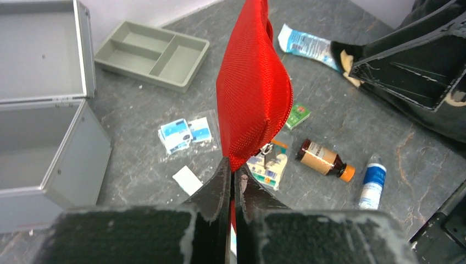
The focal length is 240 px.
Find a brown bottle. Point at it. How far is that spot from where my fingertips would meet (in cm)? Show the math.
Where the fingertips would meet: pixel (233, 162), depth ≈ 14.9 cm
Brown bottle: pixel (314, 156), depth ≈ 41.2 cm
Forward = object depth - fingertip depth = 41.2 - 14.9 = 26.3 cm
Right of the fingertips ≈ 13.7 cm
Down from the fingertips ≈ 2.3 cm
Total distance = √(forward² + right² + down²) = √(26.3² + 13.7² + 2.3²) = 29.7 cm
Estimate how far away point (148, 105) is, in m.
0.505
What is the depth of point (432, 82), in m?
0.201
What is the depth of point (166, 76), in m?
0.541
